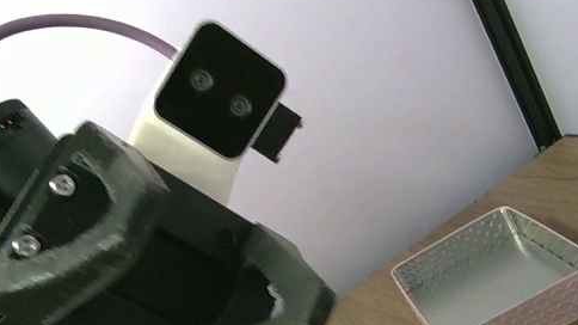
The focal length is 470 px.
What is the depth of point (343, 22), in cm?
71.5
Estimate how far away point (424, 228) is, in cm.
81.5
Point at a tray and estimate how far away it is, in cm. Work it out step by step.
Location: (500, 283)
Edge pixels: (423, 322), (576, 244)
Size in the image = √((576 − 423)² + (322 − 244)²) = 172 px
Physical size ≈ 18.8 cm
Depth = focal length × physical size ÷ size in the image = 470 × 18.8 ÷ 172 = 51.4 cm
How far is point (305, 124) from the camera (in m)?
0.74
